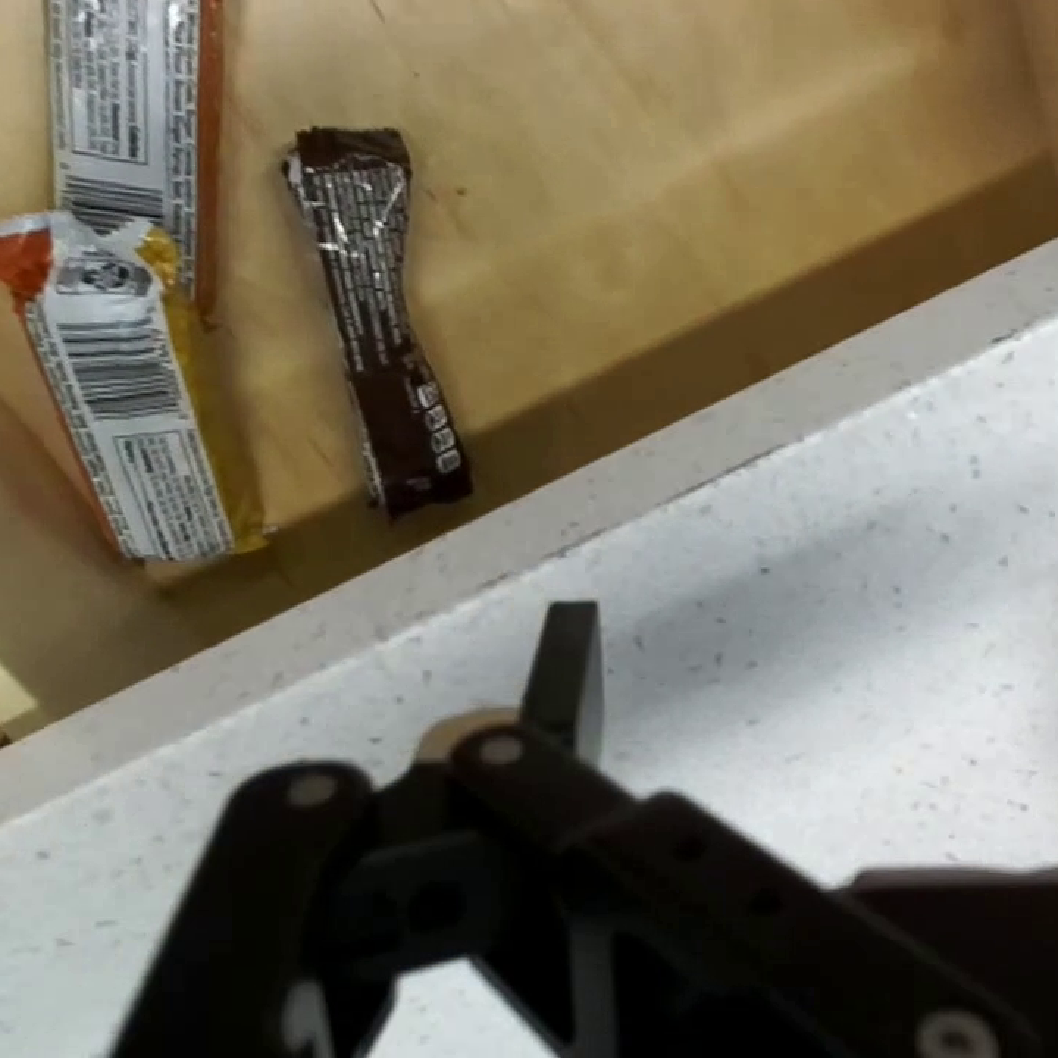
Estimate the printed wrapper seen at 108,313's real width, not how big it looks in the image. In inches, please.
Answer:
Roughly 1.6 in.
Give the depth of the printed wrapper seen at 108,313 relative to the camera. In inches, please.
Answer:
Roughly 11.1 in.
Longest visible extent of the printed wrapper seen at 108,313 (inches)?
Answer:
Roughly 4.4 in.
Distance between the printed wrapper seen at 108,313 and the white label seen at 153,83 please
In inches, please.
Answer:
Roughly 2.5 in.
